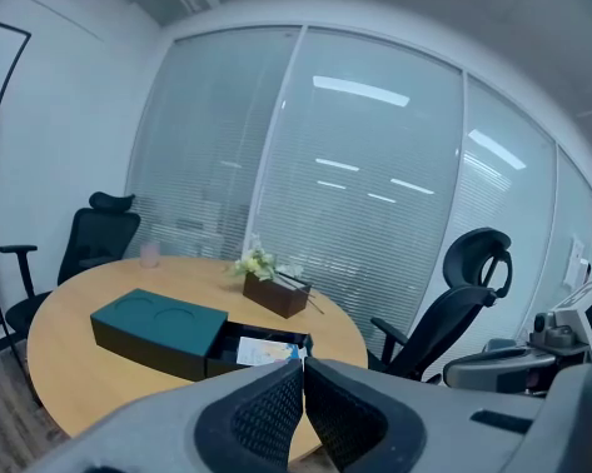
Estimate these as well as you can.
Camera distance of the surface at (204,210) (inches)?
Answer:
42.9 in
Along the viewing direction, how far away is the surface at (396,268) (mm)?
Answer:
962 mm
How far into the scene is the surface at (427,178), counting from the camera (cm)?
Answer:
92.0 cm
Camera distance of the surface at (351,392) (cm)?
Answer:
6.4 cm
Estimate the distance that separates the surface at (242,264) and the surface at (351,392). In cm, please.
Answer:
59.6 cm
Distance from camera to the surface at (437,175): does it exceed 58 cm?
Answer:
yes
